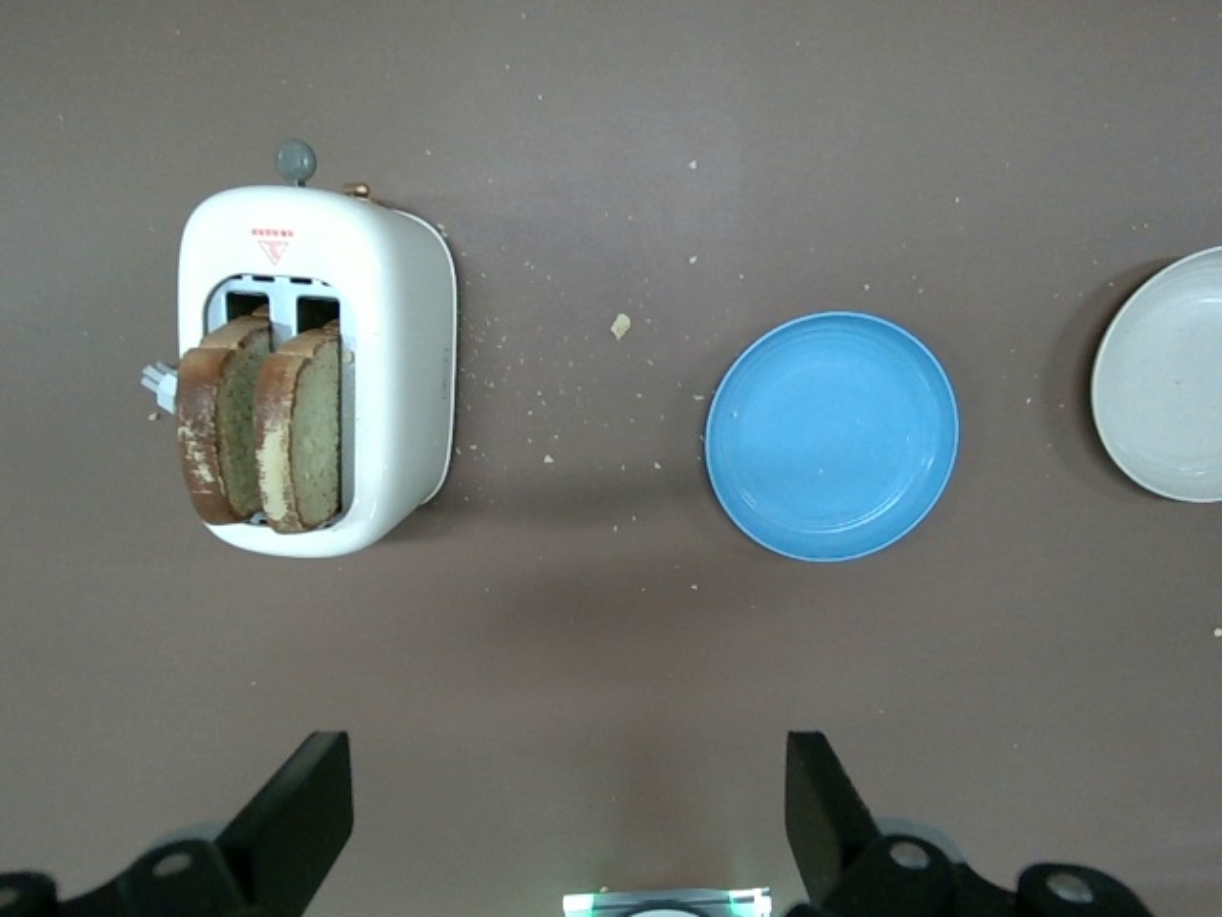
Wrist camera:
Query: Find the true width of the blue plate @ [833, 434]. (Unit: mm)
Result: 200mm.
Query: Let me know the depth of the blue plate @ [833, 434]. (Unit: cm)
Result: 59.6cm.
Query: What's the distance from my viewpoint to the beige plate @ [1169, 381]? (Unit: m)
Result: 0.586m.
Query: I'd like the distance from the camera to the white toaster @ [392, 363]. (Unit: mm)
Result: 430mm.
